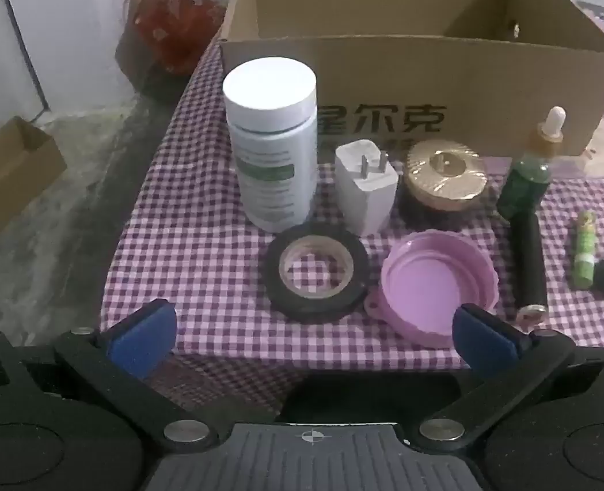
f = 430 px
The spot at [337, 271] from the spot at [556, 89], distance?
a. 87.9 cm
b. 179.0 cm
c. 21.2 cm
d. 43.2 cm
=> c
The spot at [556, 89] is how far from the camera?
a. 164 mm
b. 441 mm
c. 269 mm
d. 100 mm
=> c
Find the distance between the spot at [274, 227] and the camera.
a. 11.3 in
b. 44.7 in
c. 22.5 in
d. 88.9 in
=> a
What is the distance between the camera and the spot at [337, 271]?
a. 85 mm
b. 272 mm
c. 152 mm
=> b
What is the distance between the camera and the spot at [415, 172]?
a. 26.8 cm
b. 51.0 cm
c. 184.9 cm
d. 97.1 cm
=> a
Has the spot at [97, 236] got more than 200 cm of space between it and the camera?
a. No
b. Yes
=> a
